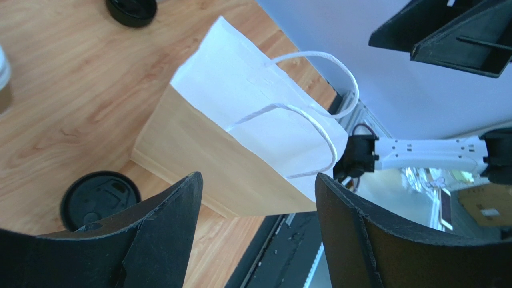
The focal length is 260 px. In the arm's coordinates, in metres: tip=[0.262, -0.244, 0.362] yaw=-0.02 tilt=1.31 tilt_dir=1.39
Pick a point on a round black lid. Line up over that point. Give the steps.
Round black lid: pixel (102, 193)
Going straight down, the gripper lands at: (154, 226)
Gap right in the image ≈ -0.083 m
Gap up in the image ≈ 0.026 m
Image right, in the arm's axes = (cos(yaw), sin(yaw)) = (cos(-0.02), sin(-0.02)) = (1.000, -0.020)
Image up, in the arm's axes = (-sin(yaw), cos(yaw)) = (0.020, 1.000)
Move = gap right × image right + gap up × image up = -0.083 × (1.000, -0.020) + 0.026 × (0.020, 1.000) = (-0.082, 0.028) m
Target = tip + move = (0.262, -0.244) + (-0.082, 0.028) = (0.180, -0.216) m
Distance to move = √((-0.082)² + 0.028²) = 0.087 m
Lined up before the move (within 0.02 m)? 0.087 ≥ 0.02, so no
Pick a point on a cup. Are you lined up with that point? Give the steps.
Cup: pixel (4, 83)
Going straight down, the gripper lands at: (154, 226)
Gap right in the image ≈ -0.209 m
Gap up in the image ≈ 0.145 m
Image right, in the arm's axes = (cos(yaw), sin(yaw)) = (cos(-0.02), sin(-0.02)) = (1.000, -0.020)
Image up, in the arm's axes = (-sin(yaw), cos(yaw)) = (0.020, 1.000)
Move = gap right × image right + gap up × image up = -0.209 × (1.000, -0.020) + 0.145 × (0.020, 1.000) = (-0.206, 0.149) m
Target = tip + move = (0.262, -0.244) + (-0.206, 0.149) = (0.056, -0.095) m
Distance to move = √((-0.206)² + 0.149²) = 0.254 m
Lined up (within 0.02 m)? 0.254 ≥ 0.02, so no
